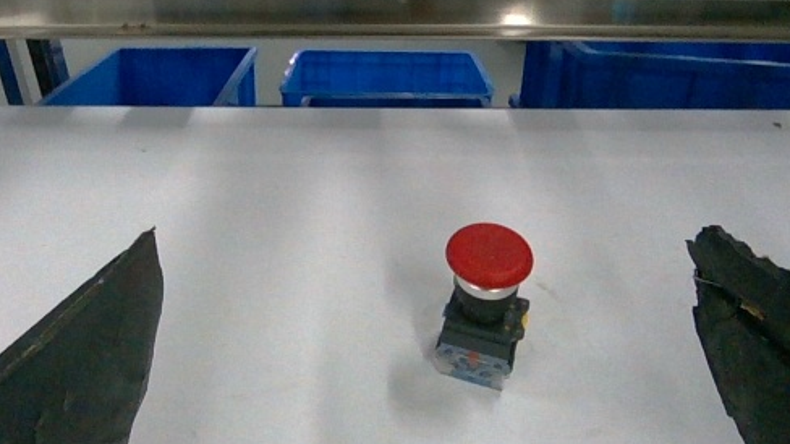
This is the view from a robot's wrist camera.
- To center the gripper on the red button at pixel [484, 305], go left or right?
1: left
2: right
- 2
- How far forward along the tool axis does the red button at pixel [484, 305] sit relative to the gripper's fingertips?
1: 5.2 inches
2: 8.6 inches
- 1
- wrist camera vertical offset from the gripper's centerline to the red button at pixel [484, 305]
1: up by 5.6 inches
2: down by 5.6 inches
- 2
